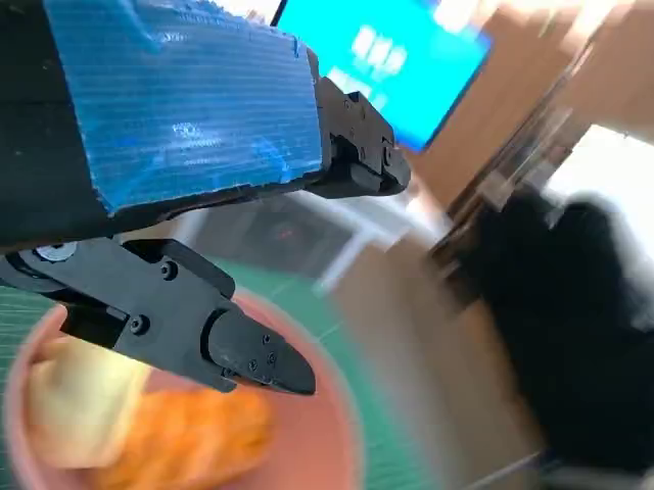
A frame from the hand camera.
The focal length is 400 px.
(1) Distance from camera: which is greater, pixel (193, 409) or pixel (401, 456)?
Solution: pixel (401, 456)
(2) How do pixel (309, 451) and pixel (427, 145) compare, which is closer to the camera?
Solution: pixel (309, 451)
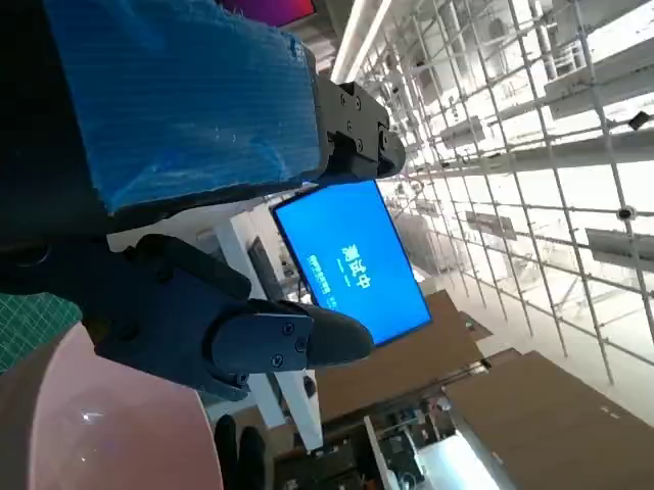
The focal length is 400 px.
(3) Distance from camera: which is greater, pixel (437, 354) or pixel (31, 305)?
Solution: pixel (437, 354)
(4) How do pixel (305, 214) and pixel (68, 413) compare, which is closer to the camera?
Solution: pixel (68, 413)
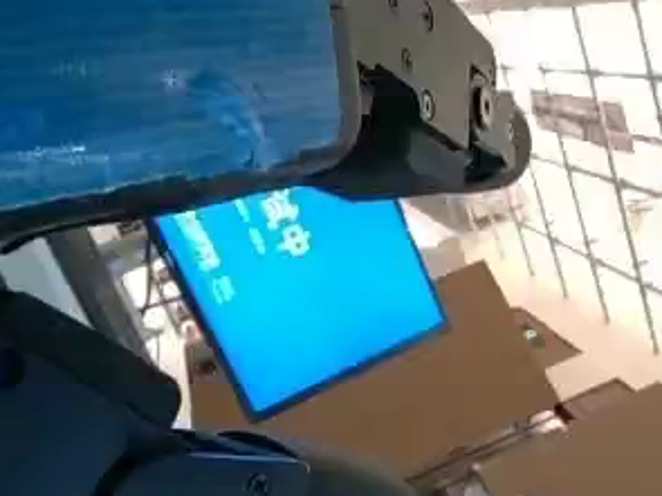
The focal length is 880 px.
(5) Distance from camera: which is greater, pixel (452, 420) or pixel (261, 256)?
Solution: pixel (452, 420)
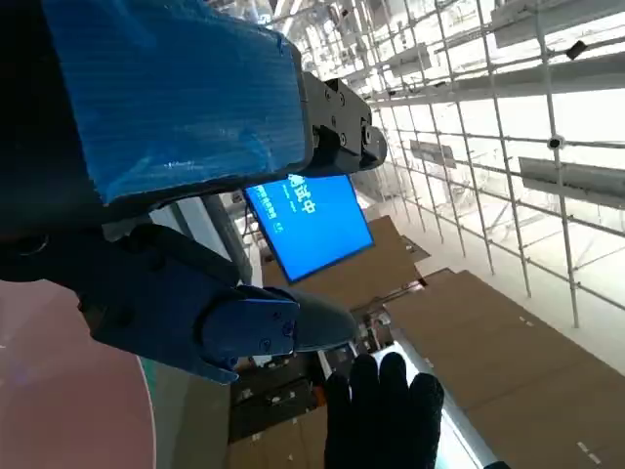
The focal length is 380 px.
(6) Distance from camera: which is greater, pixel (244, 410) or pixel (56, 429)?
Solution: pixel (244, 410)
